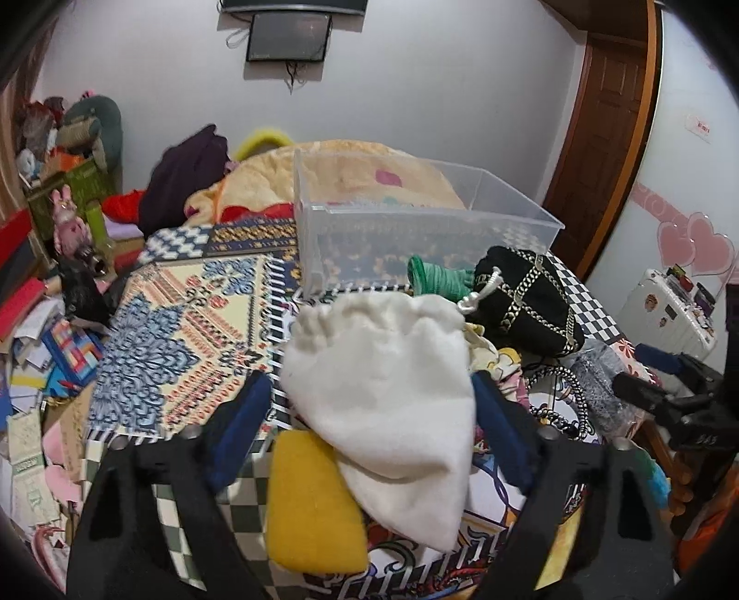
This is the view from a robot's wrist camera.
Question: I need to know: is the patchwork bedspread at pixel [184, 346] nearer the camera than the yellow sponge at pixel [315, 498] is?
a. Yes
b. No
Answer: b. No

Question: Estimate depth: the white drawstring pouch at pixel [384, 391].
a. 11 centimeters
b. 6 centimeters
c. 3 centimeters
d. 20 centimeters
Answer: a. 11 centimeters

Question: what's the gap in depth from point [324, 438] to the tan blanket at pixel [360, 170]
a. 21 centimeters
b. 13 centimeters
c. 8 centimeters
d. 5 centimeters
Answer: a. 21 centimeters

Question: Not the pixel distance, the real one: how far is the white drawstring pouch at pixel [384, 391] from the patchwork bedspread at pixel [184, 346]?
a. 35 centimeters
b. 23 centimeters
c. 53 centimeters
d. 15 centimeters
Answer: d. 15 centimeters

